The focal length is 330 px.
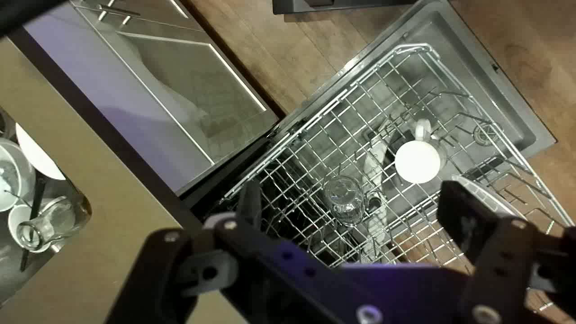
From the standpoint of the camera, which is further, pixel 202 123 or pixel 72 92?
pixel 202 123

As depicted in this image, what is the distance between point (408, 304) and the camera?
0.08m

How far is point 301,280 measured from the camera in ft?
0.27

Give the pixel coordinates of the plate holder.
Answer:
(330, 108)

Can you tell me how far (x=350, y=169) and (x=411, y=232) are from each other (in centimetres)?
20.0

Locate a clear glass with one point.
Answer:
(344, 197)

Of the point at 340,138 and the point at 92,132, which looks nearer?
the point at 92,132

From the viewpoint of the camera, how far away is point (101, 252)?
1.625 ft

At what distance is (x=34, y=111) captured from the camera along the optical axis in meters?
0.45

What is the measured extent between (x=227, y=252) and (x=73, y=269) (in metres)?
0.53

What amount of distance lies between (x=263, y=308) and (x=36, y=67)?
495 mm

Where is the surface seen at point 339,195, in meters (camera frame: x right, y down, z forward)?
(0.094, 0.062, 0.622)

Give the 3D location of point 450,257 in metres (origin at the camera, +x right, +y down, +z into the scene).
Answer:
(0.385, 0.229, 0.796)

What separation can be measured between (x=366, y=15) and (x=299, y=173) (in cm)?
72.7

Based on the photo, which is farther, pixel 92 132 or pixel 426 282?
pixel 92 132

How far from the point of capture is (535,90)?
1143 mm

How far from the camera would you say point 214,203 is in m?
0.65

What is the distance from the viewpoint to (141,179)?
46.6cm

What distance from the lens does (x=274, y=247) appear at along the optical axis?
0.10m
